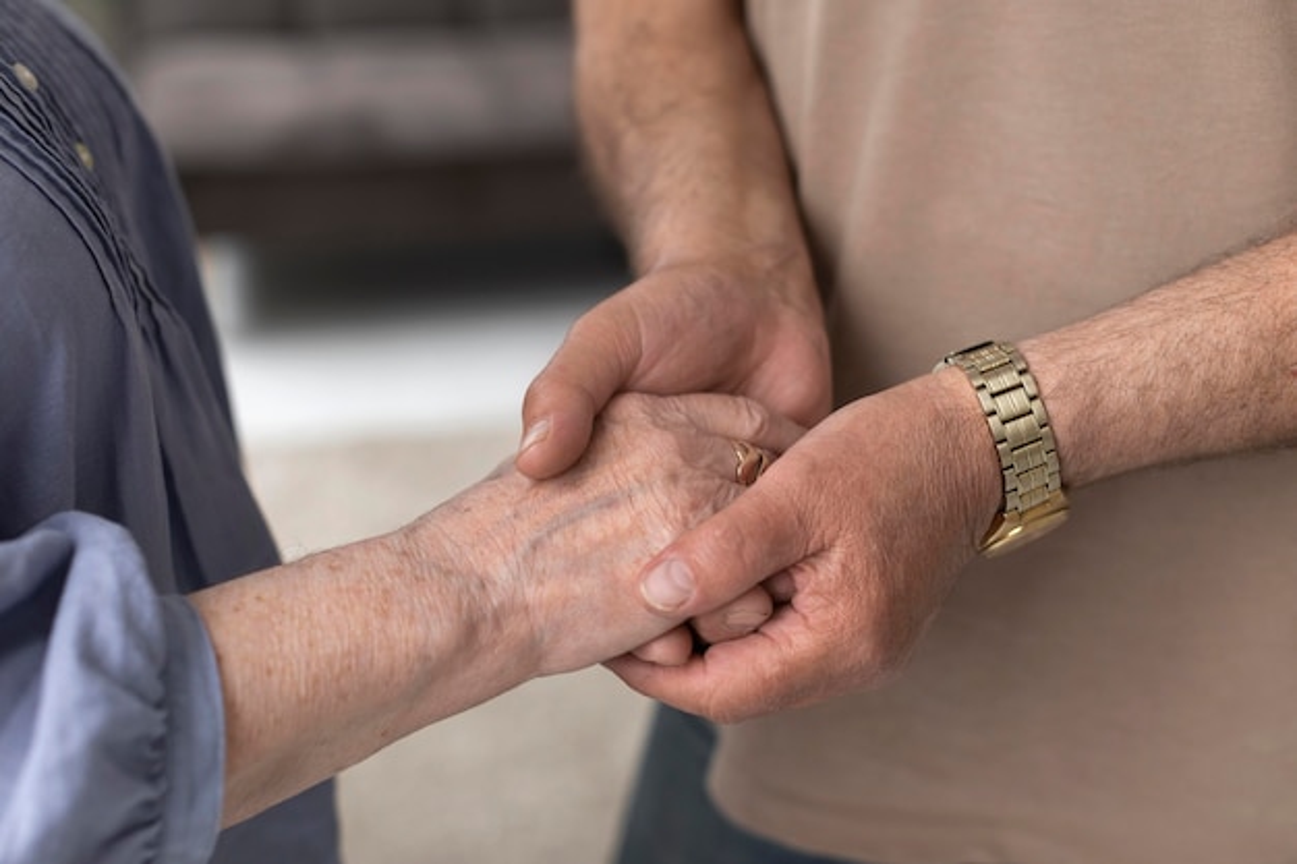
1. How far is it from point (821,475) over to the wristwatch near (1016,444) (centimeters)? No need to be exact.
7
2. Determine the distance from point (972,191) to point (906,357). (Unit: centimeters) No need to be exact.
7
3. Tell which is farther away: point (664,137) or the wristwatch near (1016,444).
point (664,137)
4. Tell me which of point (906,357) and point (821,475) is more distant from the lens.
point (906,357)
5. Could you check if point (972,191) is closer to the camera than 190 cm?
yes
